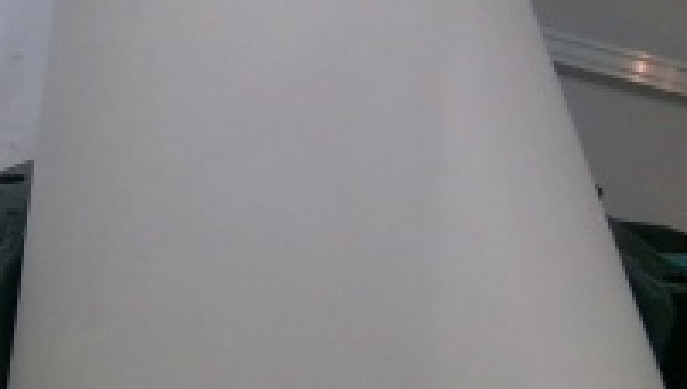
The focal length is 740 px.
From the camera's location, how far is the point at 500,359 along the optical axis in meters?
0.059

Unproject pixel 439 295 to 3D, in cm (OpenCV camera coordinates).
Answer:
(0.7, 0.8, 6.0)

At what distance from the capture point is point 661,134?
129.1cm

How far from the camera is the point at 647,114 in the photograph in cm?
131.3

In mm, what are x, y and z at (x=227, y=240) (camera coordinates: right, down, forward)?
(-9, 4, 57)

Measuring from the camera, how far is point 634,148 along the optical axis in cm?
125.6

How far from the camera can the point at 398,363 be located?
0.058 m

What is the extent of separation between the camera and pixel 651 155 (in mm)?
1258

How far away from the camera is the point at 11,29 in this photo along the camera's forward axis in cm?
29.3

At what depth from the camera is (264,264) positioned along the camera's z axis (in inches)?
2.28

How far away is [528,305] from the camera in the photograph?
0.062 meters

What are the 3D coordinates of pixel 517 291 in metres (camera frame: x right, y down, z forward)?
(0.014, 0.008, 0.062)
